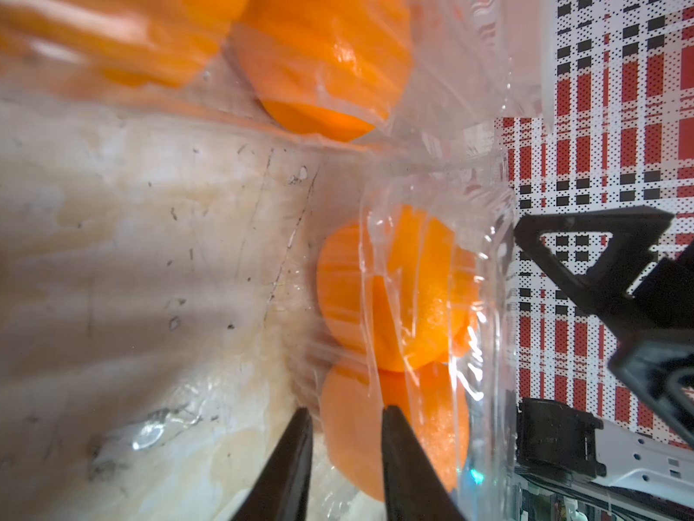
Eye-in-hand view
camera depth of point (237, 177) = 11.7 cm.
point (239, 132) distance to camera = 11.6 cm.
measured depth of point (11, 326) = 6.9 cm.
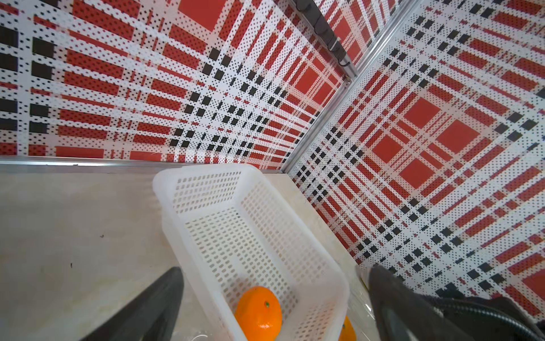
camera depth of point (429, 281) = 58.9 cm.
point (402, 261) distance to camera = 63.1 cm.
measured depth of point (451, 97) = 56.7 cm.
